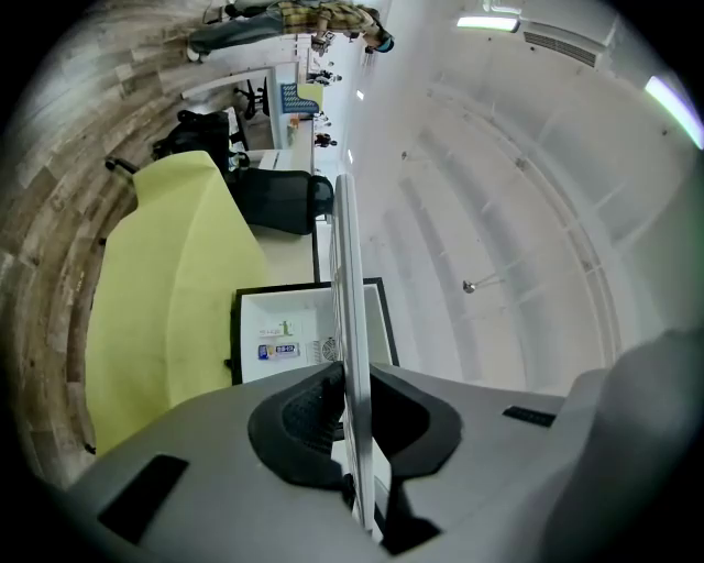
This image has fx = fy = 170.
Work out how far the high white ceiling at (496, 219) is from the camera's viewpoint. I need it in m. Digits only. It may not be in the frame, in which case answer 'null'. -> 1.37
Next: pixel (295, 143) or pixel (483, 313), which is closer to the camera? -> pixel (295, 143)
I need to know which of pixel (229, 258) and pixel (266, 145) is farther from the camera. -> pixel (266, 145)
